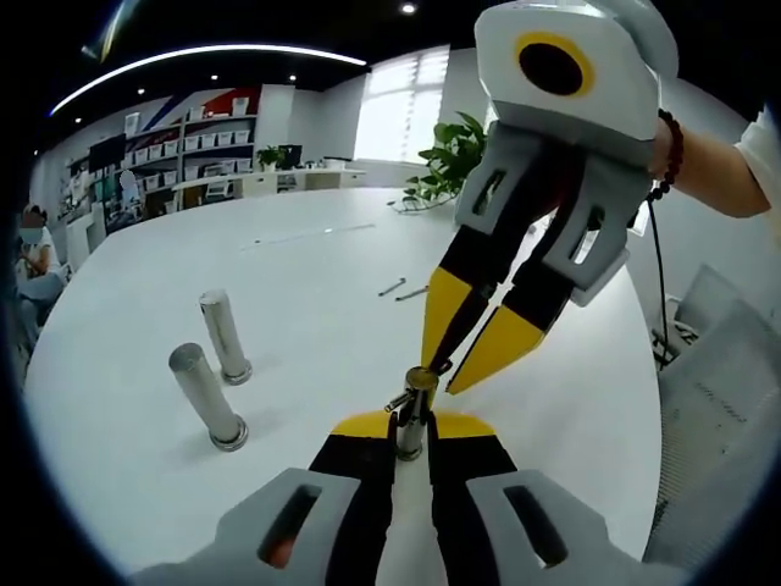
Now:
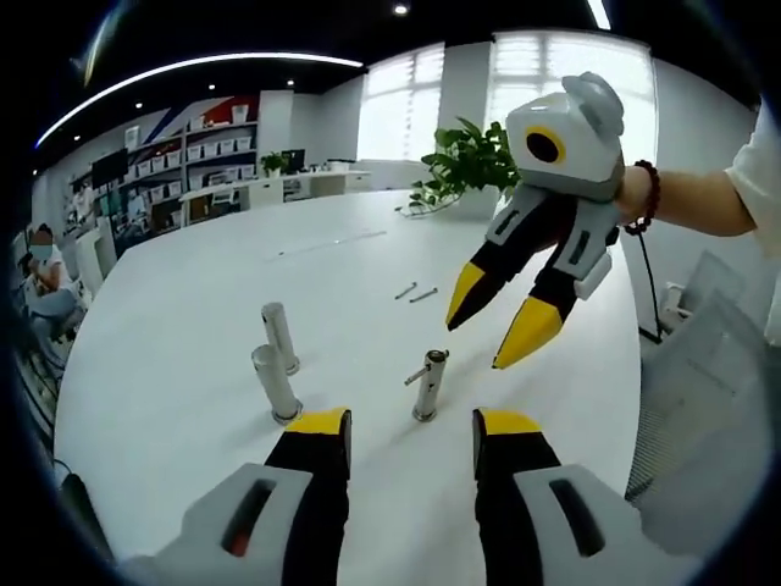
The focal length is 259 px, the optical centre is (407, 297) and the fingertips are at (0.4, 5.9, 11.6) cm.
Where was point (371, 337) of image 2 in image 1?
[343, 341]
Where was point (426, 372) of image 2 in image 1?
[409, 399]
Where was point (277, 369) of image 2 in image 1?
[204, 378]
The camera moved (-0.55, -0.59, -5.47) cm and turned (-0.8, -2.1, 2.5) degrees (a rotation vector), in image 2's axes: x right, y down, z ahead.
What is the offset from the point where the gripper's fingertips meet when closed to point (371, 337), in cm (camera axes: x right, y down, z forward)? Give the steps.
In image 1: (343, 341)
Lens distortion: too large to triangulate
Depth ≈ 26.7 cm
Right of the camera = (x − centre x) × depth / focal length = (371 − 407) × 26.7 / 259 = -3.7 cm
Down from the camera = (y − centre y) × depth / focal length = (337 − 297) × 26.7 / 259 = 4.1 cm
From the fingertips = (right, down, depth) − fingertips = (-3.7, 4.1, 26.7) − (0.4, 5.9, 11.6) = (-4.1, -1.8, 15.1) cm
Between the fingers? no
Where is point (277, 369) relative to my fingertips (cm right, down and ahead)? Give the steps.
In image 1: (204, 378)
Lens distortion: too large to triangulate
Depth ≈ 14.4 cm
Right of the camera ≈ -8.2 cm
Down from the camera ≈ 4.6 cm
From the fingertips = (right, down, depth) − fingertips = (-8.2, 4.6, 14.4) − (0.4, 5.9, 11.6) = (-8.6, -1.3, 2.8) cm
Between the fingers? no
